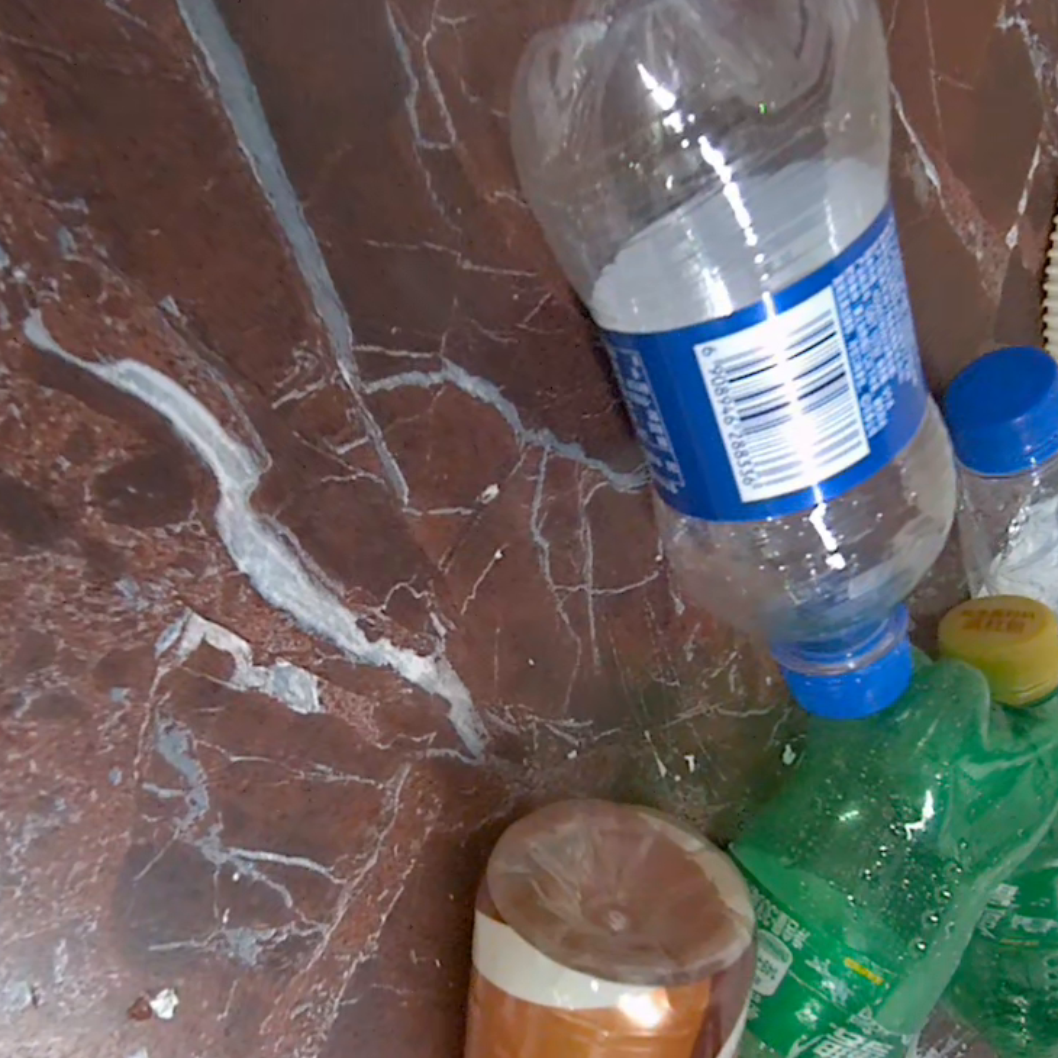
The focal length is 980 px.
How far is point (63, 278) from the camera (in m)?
0.16
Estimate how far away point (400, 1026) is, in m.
0.23
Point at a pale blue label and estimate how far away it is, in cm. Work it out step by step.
Location: (773, 402)
Edges: (753, 304), (835, 495)
Apparent size = sqrt((835 - 753)**2 + (495 - 304)**2) = 208 px
True size ~ 4.0 cm
Distance = focal length * true size / apparent size = 980 * 4.0 / 208 = 18.8 cm
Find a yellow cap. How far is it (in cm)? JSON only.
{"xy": [996, 631], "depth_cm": 27.3}
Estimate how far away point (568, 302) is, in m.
0.21
